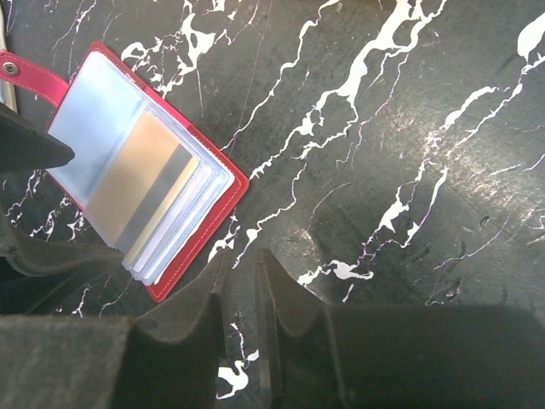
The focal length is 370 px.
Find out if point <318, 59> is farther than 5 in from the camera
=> Yes
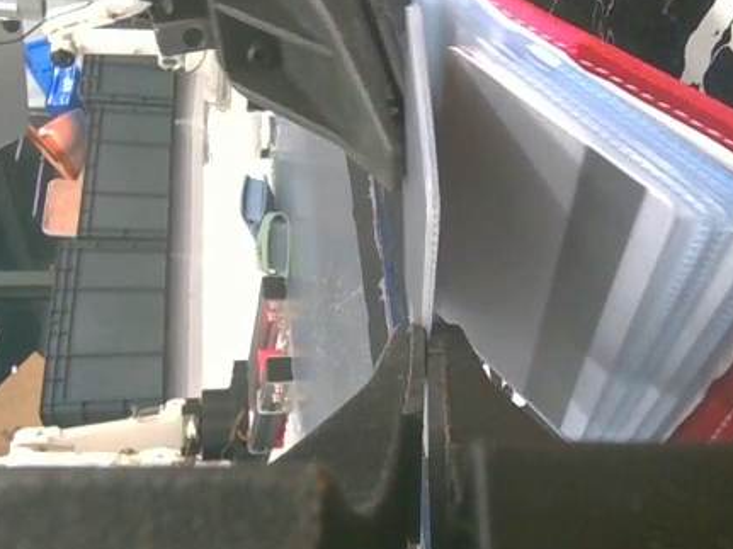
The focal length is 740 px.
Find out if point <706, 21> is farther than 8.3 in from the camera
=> No
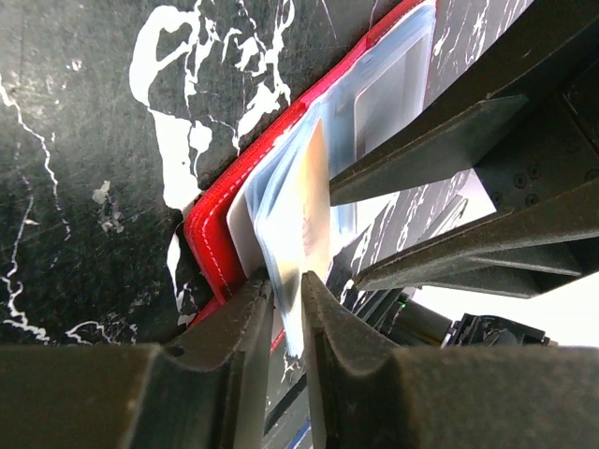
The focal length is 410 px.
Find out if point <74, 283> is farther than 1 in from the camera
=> Yes
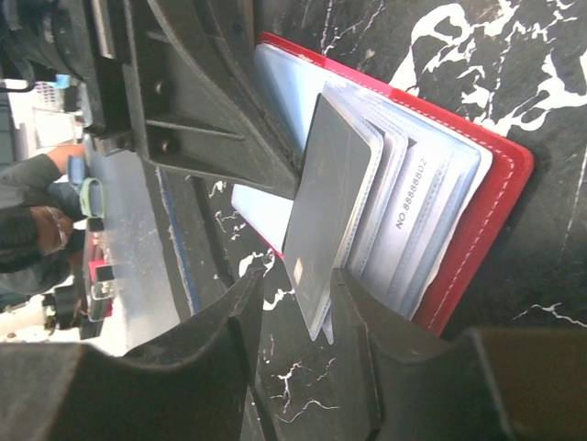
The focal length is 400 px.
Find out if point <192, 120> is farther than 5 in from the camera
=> Yes
